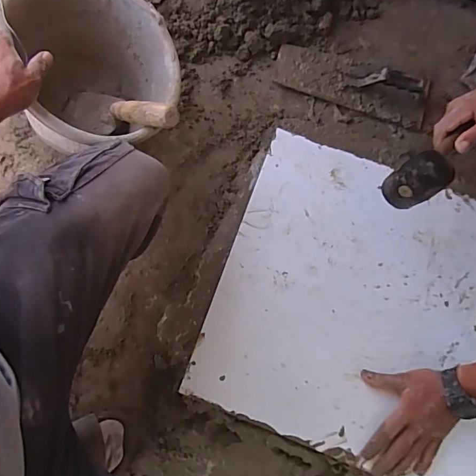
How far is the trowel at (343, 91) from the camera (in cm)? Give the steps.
Edges: (276, 58), (426, 107)
Actual size ~ 30.1 cm
Apparent size = sqrt((426 - 276)**2 + (107 - 58)**2) = 158 px
Focal length ~ 420 px
Depth = focal length * actual size / apparent size = 420 * 30.1 / 158 = 80.0 cm
